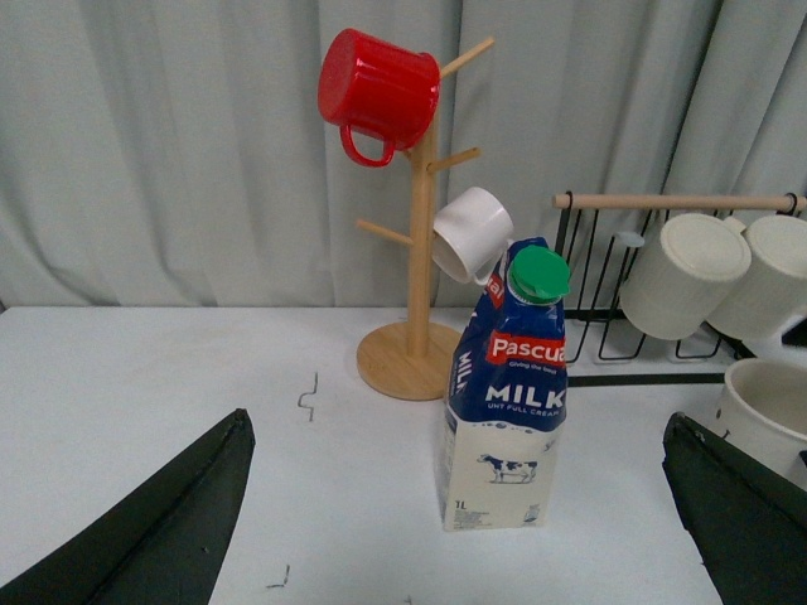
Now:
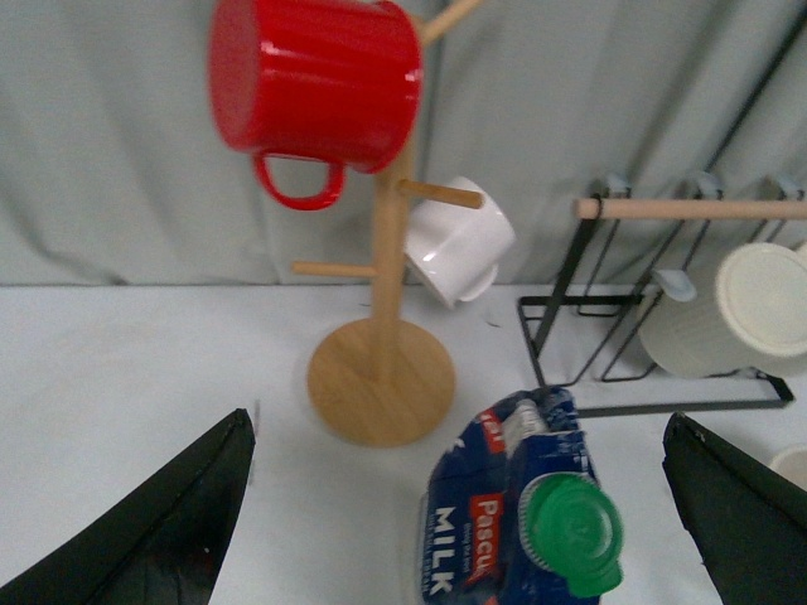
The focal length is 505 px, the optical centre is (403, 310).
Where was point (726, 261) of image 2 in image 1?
[666, 224]
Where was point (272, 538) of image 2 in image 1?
[329, 454]
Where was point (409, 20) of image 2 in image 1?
[435, 61]
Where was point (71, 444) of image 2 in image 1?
[172, 395]
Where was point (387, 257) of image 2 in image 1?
[421, 228]
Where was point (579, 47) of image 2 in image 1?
[543, 99]
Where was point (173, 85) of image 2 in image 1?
[281, 133]
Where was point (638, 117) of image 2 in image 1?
[596, 152]
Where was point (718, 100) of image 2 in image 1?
[649, 137]
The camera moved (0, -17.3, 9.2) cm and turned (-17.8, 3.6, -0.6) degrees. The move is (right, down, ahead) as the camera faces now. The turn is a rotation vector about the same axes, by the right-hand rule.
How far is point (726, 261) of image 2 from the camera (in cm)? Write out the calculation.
In image 1: (666, 224)
Lens distortion: small
Without the rotation = (666, 224) rotated by (17.8, -3.6, 0.6) degrees = (654, 56)
Shift in y = 56 - 261 = -205 px
Pixels from centre = 56 - 310 = -254 px
Depth = (focal length * move down - pixels from centre * move ahead) / shift = (505 * (-17.3) - (-254) * 9.2) / (-205) = (-8736.5 - (-2336.8)) / (-205) = -6399.7 / (-205) = 31.2 cm
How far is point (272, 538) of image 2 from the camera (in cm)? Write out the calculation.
In image 1: (329, 454)
Lens distortion: small
Without the rotation = (329, 454) rotated by (17.8, -3.6, 0.6) degrees = (299, 293)
Shift in y = 293 - 538 = -245 px
Pixels from centre = 293 - 310 = -17 px
Depth = (focal length * move down - pixels from centre * move ahead) / shift = (505 * (-17.3) - (-17) * 9.2) / (-245) = (-8736.5 - (-156.4)) / (-245) = -8580.1 / (-245) = 35.0 cm
